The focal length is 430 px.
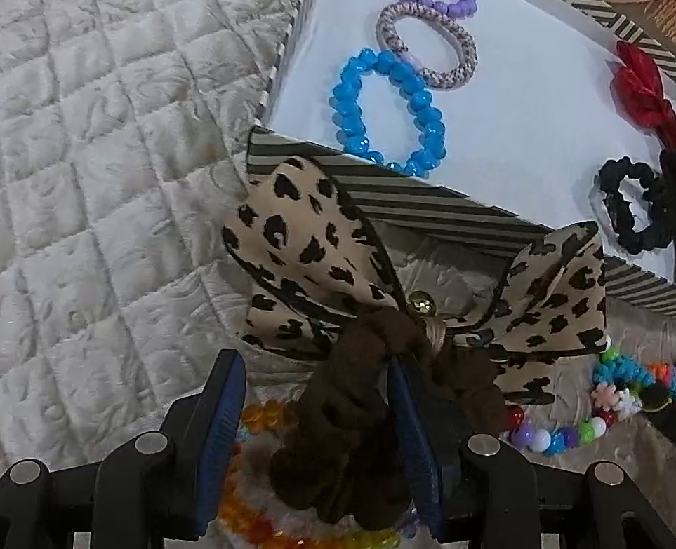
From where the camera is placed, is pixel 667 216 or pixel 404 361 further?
pixel 667 216

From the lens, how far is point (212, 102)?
0.548 ft

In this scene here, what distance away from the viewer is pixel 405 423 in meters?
0.097

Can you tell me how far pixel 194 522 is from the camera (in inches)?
2.51

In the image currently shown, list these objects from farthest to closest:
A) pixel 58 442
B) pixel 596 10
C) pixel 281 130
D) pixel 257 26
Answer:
pixel 596 10 > pixel 257 26 > pixel 281 130 > pixel 58 442

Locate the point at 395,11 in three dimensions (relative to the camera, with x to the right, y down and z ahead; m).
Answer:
(0.032, -0.138, 0.197)

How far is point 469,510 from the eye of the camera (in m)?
0.067

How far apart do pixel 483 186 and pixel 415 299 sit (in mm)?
65

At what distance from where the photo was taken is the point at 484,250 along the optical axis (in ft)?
0.552

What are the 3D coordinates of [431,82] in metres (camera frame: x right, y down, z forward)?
(0.046, -0.092, 0.191)

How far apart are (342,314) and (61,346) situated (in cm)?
9.4

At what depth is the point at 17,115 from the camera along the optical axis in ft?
0.466

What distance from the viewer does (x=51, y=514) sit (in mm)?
58

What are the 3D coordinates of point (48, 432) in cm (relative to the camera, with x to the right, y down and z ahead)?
(-9.3, 5.3, 11.1)

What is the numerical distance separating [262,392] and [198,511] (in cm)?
6.9

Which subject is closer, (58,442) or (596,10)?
(58,442)

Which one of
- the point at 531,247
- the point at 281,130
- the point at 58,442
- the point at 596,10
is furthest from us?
the point at 596,10

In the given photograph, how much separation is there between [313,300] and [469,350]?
2.07 inches

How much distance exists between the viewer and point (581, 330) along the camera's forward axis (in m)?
0.137

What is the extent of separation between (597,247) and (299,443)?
0.382 ft

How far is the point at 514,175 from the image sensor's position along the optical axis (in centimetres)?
19.0

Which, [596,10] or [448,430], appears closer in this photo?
[448,430]

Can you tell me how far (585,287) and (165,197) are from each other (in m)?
0.154
